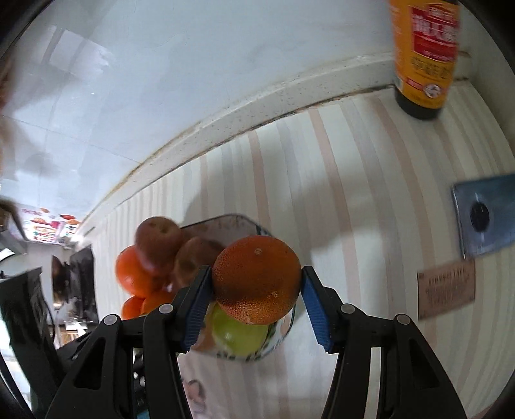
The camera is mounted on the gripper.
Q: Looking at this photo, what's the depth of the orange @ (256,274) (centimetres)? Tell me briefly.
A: From the viewpoint of this photo, the orange @ (256,274) is 9.7 centimetres away.
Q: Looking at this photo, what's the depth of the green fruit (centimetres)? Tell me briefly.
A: From the viewpoint of this photo, the green fruit is 14.6 centimetres away.
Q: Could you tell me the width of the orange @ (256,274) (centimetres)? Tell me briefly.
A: A gripper closing on the orange @ (256,274) needs an opening of about 4.8 centimetres.
